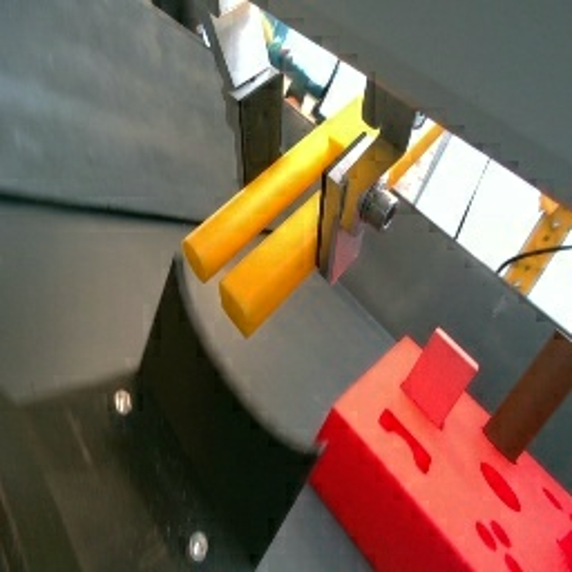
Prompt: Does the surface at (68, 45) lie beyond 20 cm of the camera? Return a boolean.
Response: true

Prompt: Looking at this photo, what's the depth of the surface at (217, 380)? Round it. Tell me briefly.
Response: The depth of the surface at (217, 380) is 19 cm.

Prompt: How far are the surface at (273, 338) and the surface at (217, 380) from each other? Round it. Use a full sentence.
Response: The 3D distance between the surface at (273, 338) and the surface at (217, 380) comes to 18 cm.

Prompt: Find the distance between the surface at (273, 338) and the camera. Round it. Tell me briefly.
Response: The surface at (273, 338) sits 37 cm from the camera.

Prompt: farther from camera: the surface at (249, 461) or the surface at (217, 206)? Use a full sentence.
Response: Comparing the surface at (217, 206) and the surface at (249, 461), the more distant object is the surface at (217, 206).

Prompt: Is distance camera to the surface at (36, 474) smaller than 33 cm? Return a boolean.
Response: true

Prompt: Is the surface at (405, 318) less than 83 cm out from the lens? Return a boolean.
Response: true

